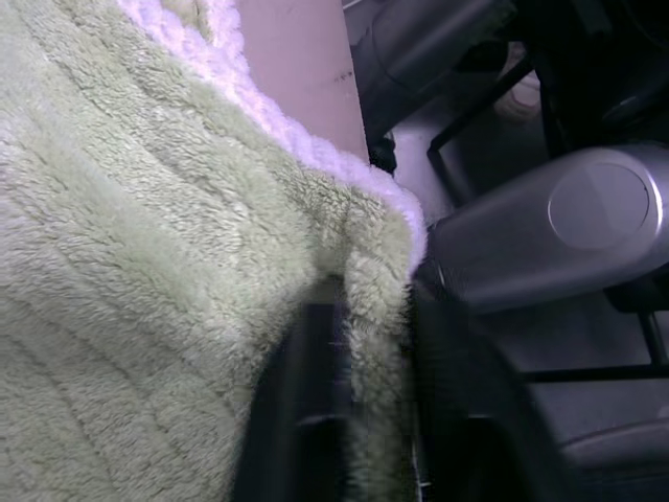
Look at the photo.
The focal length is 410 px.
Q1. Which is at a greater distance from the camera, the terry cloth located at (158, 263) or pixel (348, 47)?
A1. pixel (348, 47)

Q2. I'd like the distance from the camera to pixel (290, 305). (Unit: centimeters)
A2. 9.4

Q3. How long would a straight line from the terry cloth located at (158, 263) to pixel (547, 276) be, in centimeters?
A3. 28.2

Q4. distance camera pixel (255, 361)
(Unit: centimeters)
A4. 9.0

